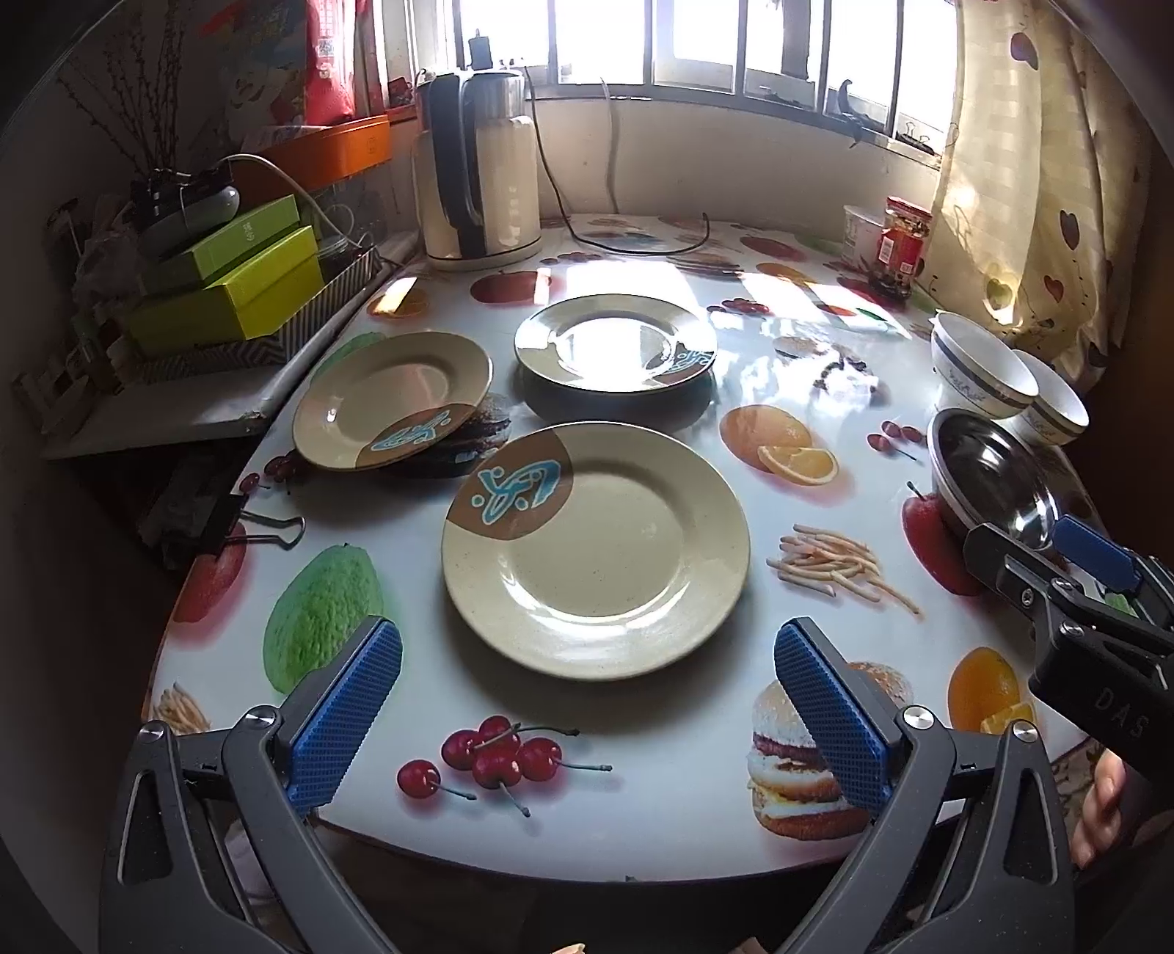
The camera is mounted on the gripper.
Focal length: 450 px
Query: Check whether the width of the large plate at (594, 549) is under 3 inches. Reply YES or NO.
Result: NO
Query: Please identify which of the large plate at (594, 549) and the electric kettle at (478, 168) is nearest the camera.
Result: The large plate
Query: Let me check the distance from the large plate at (594, 549) to the smaller plate at (391, 395). Round it. Spell it out.
Result: Seven inches
